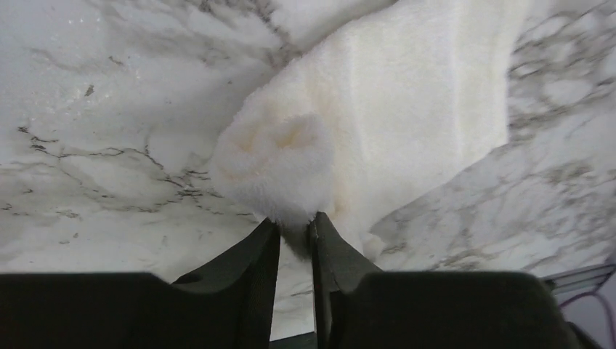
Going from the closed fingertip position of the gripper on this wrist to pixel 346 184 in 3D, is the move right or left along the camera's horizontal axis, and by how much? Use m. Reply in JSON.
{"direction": "right", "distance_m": 0.032}

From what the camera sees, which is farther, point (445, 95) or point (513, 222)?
point (513, 222)

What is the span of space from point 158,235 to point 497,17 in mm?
270

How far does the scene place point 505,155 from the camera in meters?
0.31

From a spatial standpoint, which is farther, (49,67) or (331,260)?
(49,67)

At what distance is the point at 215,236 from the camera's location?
22.5cm

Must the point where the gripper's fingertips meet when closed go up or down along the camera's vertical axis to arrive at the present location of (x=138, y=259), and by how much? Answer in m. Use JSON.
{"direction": "down", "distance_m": 0.036}

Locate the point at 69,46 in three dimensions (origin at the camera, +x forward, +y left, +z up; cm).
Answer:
(14.0, 10.9, 5.9)

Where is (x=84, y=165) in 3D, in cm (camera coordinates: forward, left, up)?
(16.8, 12.2, 0.7)

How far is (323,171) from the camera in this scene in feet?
0.50

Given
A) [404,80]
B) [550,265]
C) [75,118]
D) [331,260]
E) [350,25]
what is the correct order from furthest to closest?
[550,265] > [404,80] > [350,25] > [75,118] > [331,260]

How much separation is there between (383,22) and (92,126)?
0.548 ft

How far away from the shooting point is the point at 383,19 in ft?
0.59

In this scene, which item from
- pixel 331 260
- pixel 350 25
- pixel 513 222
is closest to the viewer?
pixel 331 260

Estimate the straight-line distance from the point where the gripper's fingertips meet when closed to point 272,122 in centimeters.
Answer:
5.9

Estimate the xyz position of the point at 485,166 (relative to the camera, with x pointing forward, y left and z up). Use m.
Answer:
(0.307, -0.171, 0.012)

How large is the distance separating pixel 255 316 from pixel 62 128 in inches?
5.86

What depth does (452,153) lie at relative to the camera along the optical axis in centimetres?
24.9

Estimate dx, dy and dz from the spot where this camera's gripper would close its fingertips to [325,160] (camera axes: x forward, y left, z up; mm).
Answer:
(3, -14, 27)

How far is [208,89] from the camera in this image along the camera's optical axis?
0.566 feet

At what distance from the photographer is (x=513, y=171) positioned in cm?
33.2

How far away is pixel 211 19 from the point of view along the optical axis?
15.6 centimetres

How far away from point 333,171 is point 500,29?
153mm

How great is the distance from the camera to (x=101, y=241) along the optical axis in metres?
0.19

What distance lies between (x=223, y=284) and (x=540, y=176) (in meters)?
0.41

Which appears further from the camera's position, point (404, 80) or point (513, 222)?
point (513, 222)

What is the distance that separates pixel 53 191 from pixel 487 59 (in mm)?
286
